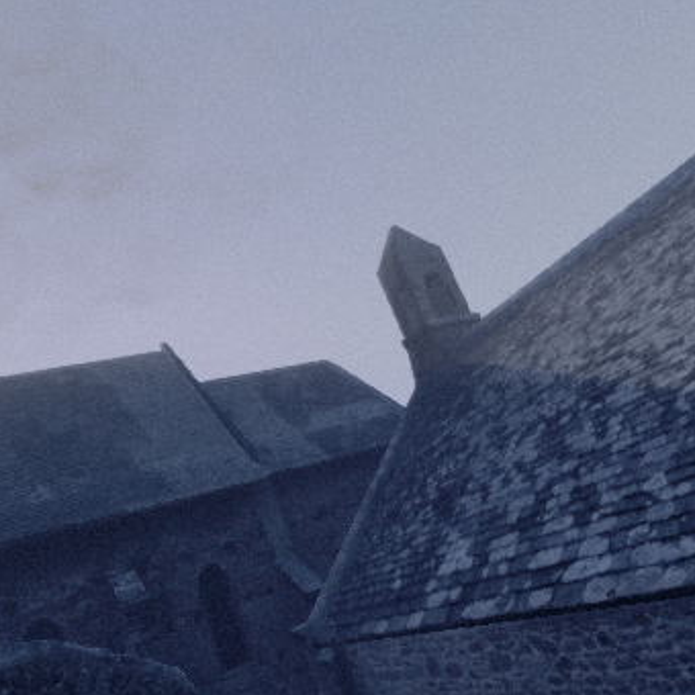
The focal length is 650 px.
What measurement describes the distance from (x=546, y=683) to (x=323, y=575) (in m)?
9.13

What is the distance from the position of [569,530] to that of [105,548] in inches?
420

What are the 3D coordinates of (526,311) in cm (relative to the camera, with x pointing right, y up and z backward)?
(397, 68, -1615)

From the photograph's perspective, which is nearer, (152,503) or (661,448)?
(661,448)

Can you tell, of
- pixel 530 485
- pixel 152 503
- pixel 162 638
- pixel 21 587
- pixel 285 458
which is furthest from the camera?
pixel 285 458

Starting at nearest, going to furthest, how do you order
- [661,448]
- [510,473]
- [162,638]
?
[661,448], [510,473], [162,638]

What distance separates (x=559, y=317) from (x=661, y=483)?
6.08m

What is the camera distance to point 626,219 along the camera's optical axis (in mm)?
14777

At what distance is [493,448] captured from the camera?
13.1 metres

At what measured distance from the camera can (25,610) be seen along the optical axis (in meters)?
13.4

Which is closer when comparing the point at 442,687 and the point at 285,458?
the point at 442,687

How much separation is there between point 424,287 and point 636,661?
500 inches

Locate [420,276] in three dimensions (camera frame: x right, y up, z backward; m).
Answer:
(1.91, 1.86, -19.65)

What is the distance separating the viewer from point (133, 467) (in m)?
16.9

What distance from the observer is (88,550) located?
14.6 meters

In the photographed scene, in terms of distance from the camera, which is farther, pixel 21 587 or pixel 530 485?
pixel 21 587

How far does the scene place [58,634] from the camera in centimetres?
1377

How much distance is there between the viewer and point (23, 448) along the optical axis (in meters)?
16.7

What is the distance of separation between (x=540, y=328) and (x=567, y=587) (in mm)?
7005

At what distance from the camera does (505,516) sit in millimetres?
11168

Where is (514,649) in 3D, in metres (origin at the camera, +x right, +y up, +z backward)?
(2.41, -4.51, -9.72)

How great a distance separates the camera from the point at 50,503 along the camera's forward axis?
15021 mm

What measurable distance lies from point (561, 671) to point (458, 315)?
38.7 feet
